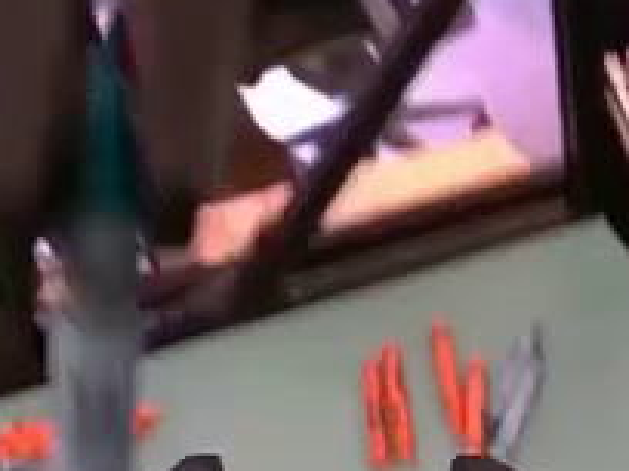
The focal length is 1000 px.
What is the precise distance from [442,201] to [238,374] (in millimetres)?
177

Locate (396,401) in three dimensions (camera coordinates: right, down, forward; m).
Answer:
(0.039, 0.082, 0.490)

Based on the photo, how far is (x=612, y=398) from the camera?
1.542 ft

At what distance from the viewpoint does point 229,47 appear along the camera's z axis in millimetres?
98

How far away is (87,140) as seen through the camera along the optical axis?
0.352 ft

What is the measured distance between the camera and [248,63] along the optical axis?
100 millimetres

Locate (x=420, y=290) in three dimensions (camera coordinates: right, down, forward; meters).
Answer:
(0.060, 0.033, 0.580)

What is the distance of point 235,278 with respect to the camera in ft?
1.917

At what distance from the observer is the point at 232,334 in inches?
22.85

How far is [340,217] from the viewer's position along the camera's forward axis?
0.630 m

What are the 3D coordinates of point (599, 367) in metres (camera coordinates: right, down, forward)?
(0.137, 0.065, 0.490)

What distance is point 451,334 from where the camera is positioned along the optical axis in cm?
53.7

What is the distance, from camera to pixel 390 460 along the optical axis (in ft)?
1.518

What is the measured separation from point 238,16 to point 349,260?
1.684 feet

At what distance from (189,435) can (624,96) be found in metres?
0.291

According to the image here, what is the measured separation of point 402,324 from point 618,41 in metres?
0.194
